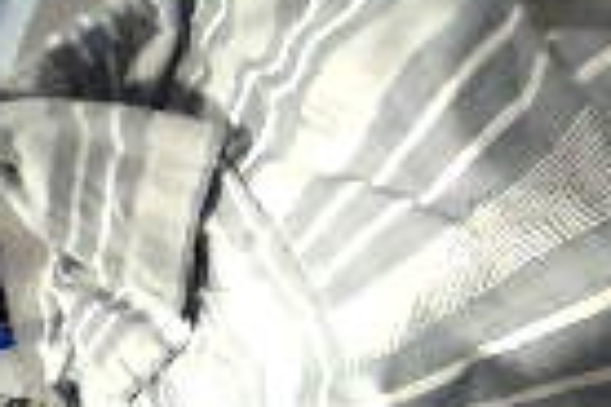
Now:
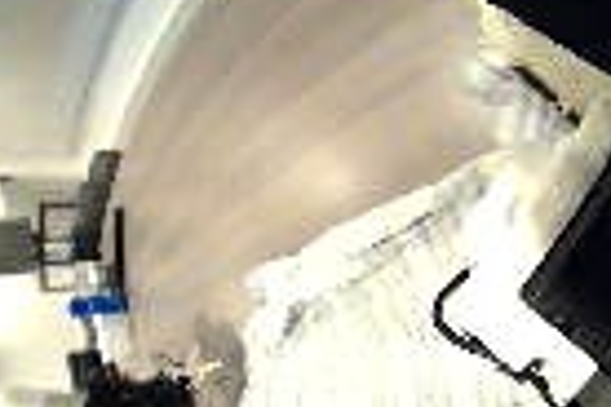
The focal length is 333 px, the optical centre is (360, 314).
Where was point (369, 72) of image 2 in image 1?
hidden
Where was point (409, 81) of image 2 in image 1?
hidden
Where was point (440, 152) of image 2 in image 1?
hidden
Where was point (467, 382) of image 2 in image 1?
out of view
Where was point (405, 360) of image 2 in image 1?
out of view
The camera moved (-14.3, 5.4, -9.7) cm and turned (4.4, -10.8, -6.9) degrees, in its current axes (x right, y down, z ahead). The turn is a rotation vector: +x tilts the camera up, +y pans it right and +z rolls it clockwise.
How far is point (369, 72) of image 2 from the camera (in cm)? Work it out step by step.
In image 1: hidden, so can't triangulate
Depth ≈ 32.4 cm
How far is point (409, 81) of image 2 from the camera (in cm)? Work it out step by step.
In image 1: hidden, so can't triangulate
Depth ≈ 29.6 cm
